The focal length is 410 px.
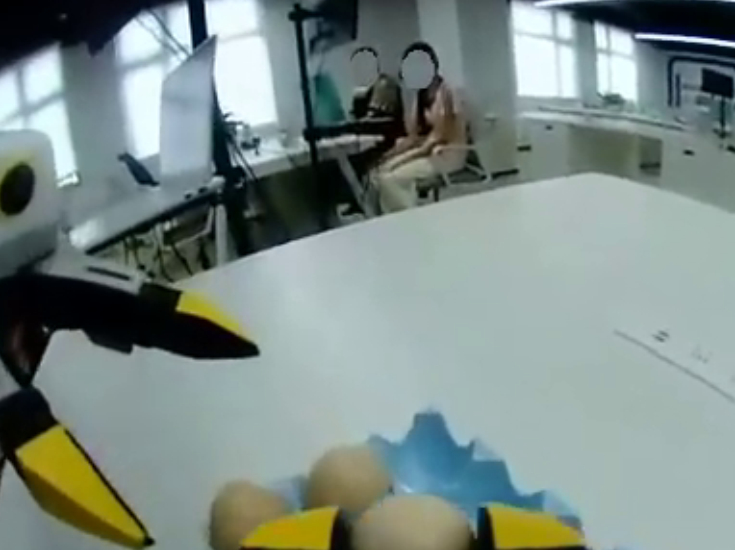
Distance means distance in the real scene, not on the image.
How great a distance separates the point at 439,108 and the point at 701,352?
6.561ft

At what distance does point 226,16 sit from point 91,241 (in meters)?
4.254

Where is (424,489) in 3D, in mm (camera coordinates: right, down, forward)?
(27, 109, 184)

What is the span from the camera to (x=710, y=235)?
48.1cm

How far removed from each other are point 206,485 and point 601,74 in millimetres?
6818

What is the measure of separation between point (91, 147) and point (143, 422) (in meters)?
4.329

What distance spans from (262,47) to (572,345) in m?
4.582

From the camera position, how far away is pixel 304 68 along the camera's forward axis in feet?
5.277

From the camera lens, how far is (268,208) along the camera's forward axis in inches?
88.52

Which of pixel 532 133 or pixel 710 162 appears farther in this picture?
pixel 532 133

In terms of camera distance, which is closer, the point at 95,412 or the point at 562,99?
the point at 95,412

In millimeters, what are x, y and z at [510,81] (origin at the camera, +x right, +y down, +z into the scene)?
(1522, -2215, 3955)

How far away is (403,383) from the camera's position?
289mm

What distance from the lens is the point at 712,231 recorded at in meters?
0.495

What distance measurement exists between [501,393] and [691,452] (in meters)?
0.142

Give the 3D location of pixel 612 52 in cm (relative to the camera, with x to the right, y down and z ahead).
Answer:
(372.0, -372.5, 486.6)

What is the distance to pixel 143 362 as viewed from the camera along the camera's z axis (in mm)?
367

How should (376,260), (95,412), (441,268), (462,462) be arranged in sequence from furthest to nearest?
(376,260), (441,268), (95,412), (462,462)

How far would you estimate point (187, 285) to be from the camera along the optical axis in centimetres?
53.5

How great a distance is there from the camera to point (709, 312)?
0.299 meters

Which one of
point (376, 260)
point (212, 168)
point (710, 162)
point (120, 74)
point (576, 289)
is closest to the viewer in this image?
point (576, 289)

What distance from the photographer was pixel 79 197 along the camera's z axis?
339.9cm
